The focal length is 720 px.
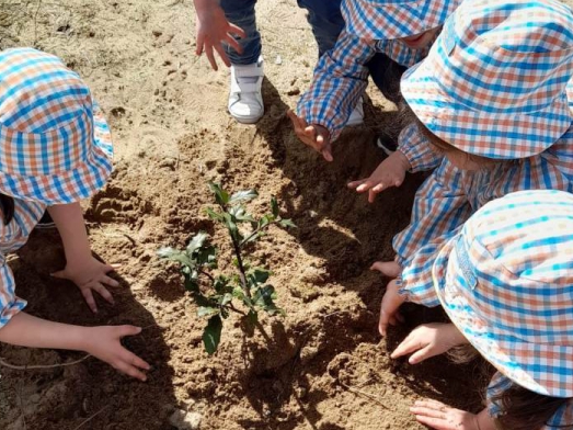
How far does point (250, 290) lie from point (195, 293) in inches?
13.8

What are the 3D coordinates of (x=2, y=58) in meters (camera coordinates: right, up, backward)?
(-0.83, 0.46, -2.13)

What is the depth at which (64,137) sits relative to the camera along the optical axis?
2.10 m

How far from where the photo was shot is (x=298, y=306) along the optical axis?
9.00 feet

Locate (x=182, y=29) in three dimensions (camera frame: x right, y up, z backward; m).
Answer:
(-0.53, 0.94, -3.67)

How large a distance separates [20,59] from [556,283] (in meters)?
1.59

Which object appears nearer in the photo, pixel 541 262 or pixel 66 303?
pixel 541 262

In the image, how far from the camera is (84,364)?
8.58 ft

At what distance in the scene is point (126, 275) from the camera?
285 cm

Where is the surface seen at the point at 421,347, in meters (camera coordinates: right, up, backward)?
(0.47, -0.46, -2.51)

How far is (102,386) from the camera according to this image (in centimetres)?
258

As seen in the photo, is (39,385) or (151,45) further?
(151,45)

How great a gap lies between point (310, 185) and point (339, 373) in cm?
88

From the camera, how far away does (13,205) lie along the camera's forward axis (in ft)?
7.64

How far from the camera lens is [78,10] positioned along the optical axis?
148 inches

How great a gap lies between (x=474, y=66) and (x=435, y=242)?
27.6 inches

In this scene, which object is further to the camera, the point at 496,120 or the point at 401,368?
the point at 401,368

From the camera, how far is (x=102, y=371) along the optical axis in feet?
8.60

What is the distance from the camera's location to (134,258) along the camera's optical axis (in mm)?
2898

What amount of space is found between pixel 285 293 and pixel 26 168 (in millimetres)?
1124

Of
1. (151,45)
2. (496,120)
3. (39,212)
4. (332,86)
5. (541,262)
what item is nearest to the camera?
(541,262)

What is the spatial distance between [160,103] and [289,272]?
1.10 metres

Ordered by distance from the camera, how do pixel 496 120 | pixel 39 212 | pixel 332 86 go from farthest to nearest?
pixel 332 86 > pixel 39 212 > pixel 496 120
